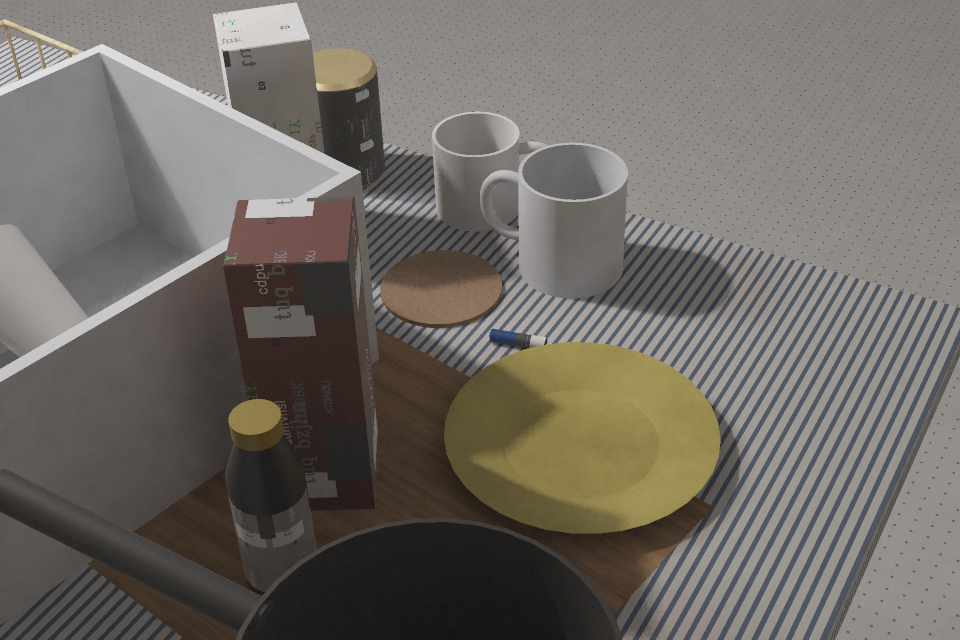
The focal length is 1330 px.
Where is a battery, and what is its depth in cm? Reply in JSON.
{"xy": [516, 338], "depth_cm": 102.1}
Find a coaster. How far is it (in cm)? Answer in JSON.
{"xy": [441, 289], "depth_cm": 108.0}
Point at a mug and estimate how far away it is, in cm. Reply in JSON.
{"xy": [474, 170], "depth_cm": 111.0}
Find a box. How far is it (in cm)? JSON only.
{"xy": [308, 337], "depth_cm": 80.1}
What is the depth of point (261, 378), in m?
0.821
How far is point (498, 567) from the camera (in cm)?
74.5
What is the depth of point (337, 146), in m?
1.167
